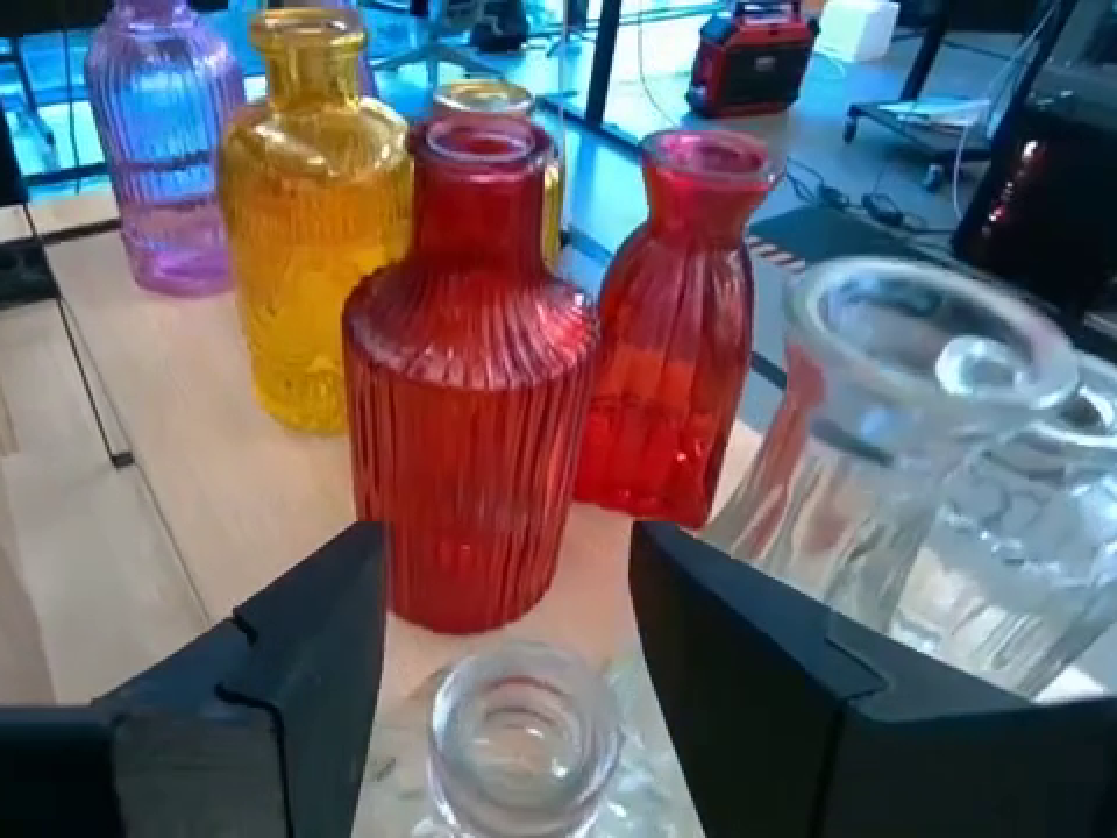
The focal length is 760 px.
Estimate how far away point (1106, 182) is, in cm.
208.6
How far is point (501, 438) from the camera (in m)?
0.168
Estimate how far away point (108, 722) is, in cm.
3.5
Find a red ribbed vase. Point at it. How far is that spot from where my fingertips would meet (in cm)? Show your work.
Where the fingertips would meet: at (521, 550), depth ~ 10.9 cm
Red ribbed vase: at (468, 371), depth ~ 15.7 cm
Ahead = object depth - fingertip depth = 15.7 - 10.9 = 4.8 cm
Right of the fingertips ~ -0.6 cm
Down from the fingertips ~ -2.9 cm
Straight-line distance = sqrt(ahead**2 + right**2 + down**2) = sqrt(4.8**2 + (-0.6)**2 + (-2.9)**2) = 5.6 cm
